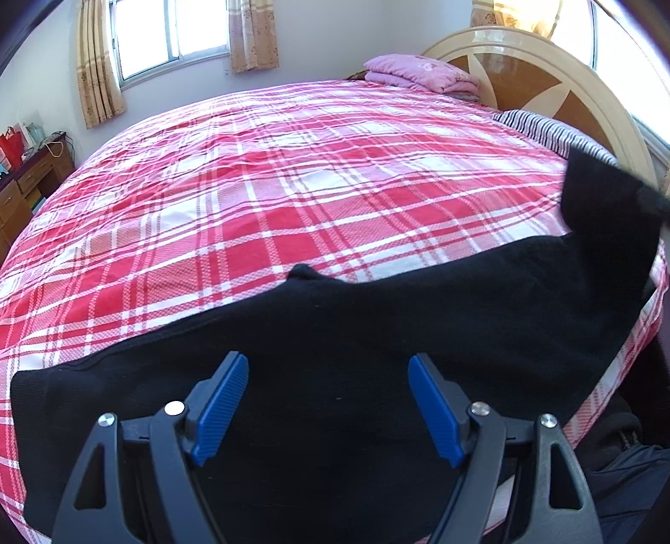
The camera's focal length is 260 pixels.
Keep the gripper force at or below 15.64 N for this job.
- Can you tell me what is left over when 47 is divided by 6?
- 5
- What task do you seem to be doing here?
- Handling or folding black fabric
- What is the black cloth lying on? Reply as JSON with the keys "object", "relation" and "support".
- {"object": "black cloth", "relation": "on", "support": "bed"}
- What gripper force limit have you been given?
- 15.64 N
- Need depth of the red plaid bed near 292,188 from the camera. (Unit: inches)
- 10 inches.
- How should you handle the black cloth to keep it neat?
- Grip its edges and smooth out wrinkles
